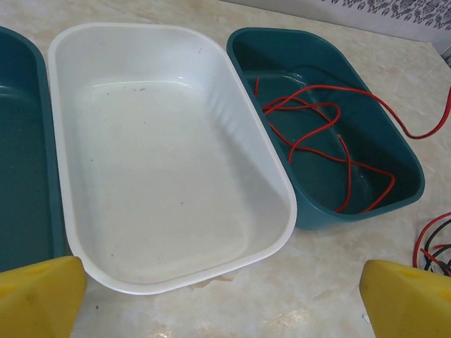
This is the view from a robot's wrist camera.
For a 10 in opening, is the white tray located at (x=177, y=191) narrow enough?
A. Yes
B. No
A.
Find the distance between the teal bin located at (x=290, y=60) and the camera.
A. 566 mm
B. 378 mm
B.
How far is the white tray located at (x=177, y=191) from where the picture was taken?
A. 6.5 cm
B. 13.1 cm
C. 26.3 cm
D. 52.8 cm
C.
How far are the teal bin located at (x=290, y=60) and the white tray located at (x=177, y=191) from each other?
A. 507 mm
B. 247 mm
B.
